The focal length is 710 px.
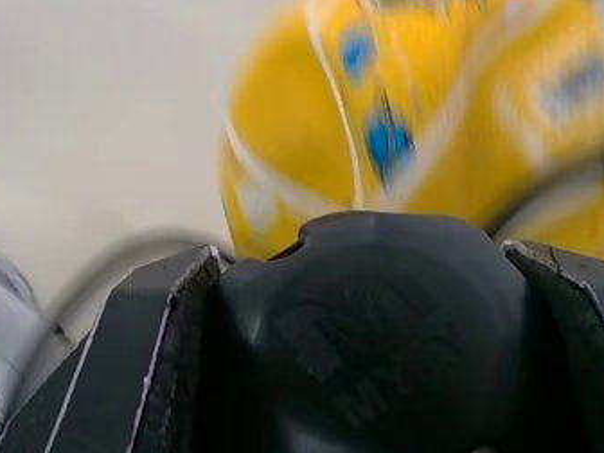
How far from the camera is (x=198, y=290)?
0.084 metres

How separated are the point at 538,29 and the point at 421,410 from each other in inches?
7.90

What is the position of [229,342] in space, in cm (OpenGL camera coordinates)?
(-0.8, -1.3, -8.0)

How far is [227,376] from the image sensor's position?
79 mm

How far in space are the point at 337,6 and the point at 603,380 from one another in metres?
0.209

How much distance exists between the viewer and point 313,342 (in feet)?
0.245

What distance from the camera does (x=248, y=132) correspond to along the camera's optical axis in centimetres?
26.1

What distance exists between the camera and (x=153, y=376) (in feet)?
0.215

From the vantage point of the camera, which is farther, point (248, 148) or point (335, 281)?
point (248, 148)

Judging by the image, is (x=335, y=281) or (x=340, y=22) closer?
(x=335, y=281)

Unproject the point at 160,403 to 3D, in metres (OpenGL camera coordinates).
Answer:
(-0.013, -0.016, -0.065)

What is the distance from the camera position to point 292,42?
0.261 meters

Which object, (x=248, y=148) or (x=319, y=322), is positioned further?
(x=248, y=148)

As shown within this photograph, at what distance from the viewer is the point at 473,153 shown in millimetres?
223

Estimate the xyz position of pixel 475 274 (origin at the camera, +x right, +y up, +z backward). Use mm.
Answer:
(20, -5, -80)

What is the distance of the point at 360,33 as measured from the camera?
24.1cm

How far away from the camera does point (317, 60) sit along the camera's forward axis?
247 millimetres

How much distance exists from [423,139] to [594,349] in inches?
6.24

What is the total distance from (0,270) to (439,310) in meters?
0.240

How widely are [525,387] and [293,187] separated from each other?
17.3 cm

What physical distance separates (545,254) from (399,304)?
23mm
